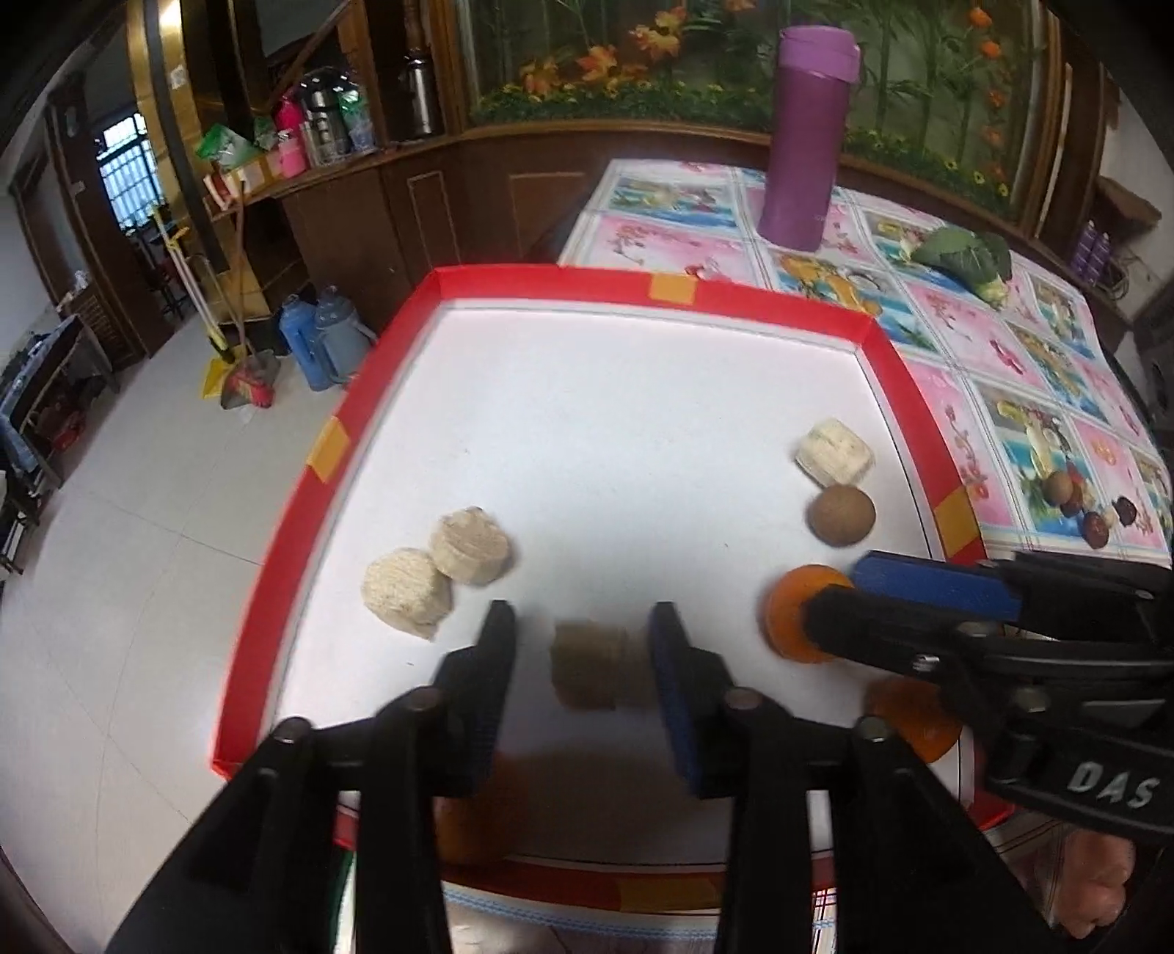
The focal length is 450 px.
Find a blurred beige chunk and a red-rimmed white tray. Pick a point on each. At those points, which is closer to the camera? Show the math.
Blurred beige chunk: pixel (588, 665), depth ≈ 11.5 cm
Red-rimmed white tray: pixel (514, 283), depth ≈ 22.8 cm
Comparison: 11.5 < 22.8
Closer to the camera: blurred beige chunk
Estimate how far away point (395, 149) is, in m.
0.94
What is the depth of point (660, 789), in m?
0.11
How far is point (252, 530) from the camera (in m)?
1.08
